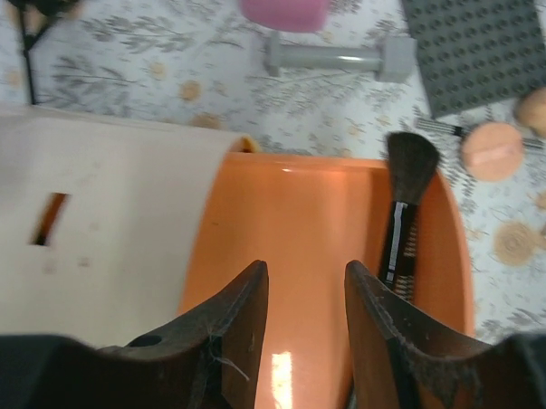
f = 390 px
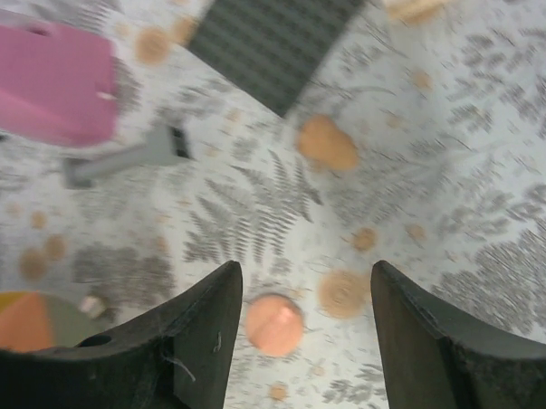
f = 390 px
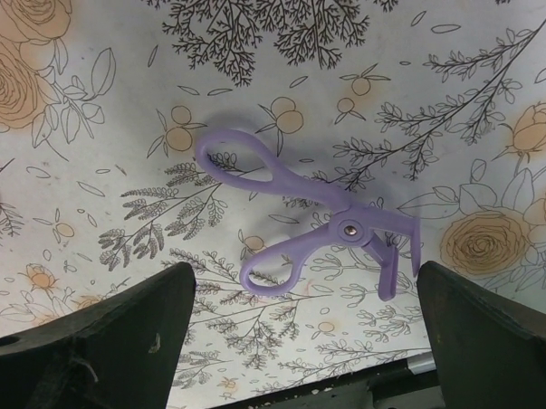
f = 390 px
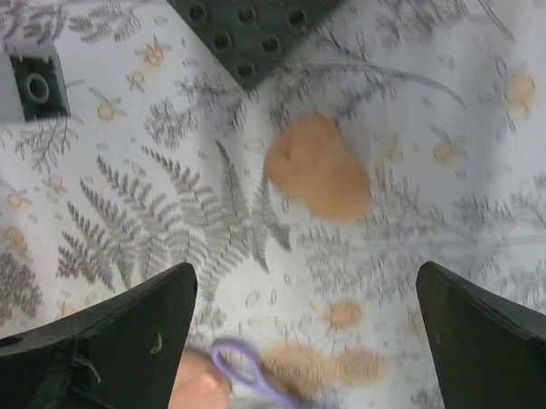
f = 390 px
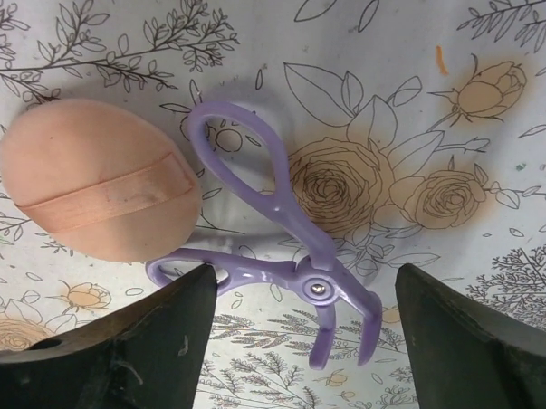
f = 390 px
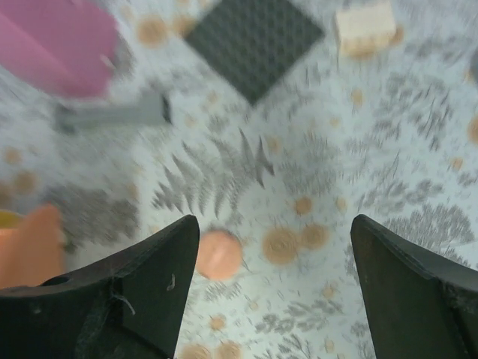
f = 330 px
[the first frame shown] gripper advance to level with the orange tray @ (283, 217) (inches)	2.2
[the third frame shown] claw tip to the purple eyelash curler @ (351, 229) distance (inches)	1.2
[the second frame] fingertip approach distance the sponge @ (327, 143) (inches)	6.9
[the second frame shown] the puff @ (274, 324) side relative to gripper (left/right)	left
